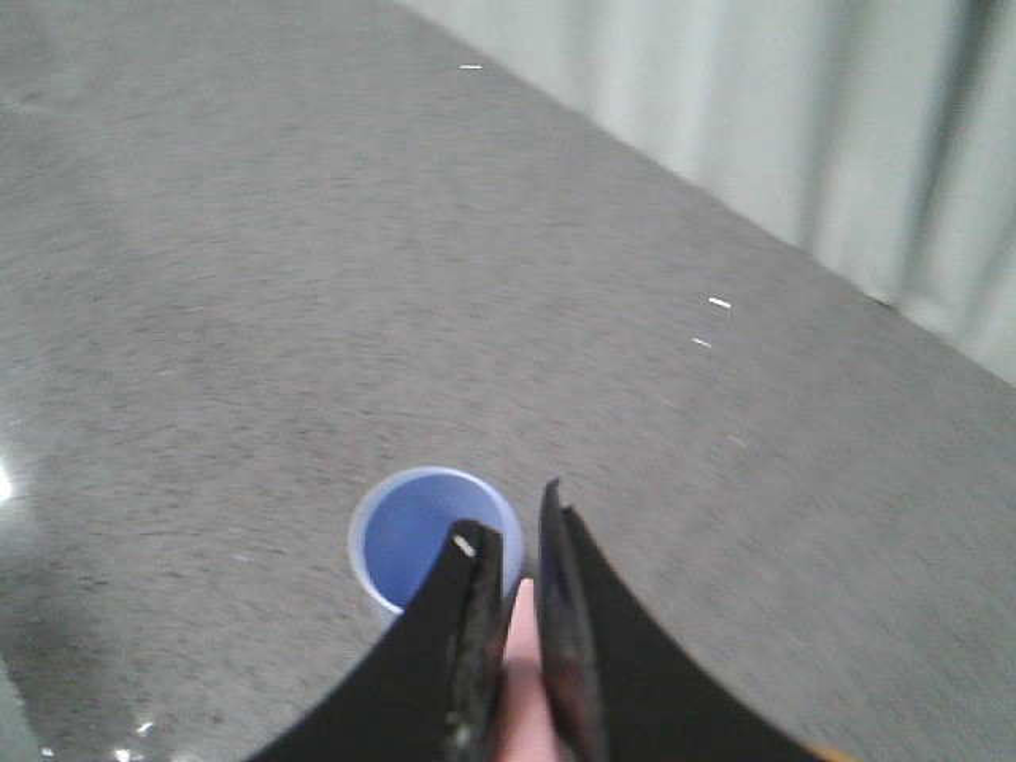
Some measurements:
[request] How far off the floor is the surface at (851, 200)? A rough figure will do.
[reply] 8 centimetres
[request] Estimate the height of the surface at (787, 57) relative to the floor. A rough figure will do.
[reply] 16 centimetres
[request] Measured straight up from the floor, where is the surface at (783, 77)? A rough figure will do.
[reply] 14 centimetres
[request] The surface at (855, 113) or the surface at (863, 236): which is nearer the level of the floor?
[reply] the surface at (863, 236)
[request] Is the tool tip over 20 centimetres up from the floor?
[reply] yes
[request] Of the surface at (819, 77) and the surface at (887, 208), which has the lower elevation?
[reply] the surface at (887, 208)
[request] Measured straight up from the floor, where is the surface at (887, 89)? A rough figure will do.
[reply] 17 centimetres
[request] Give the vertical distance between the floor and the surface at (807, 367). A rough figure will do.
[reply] 0 centimetres
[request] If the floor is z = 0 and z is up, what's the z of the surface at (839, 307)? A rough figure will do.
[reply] 0 centimetres
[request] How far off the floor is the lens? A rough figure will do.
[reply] 45 centimetres
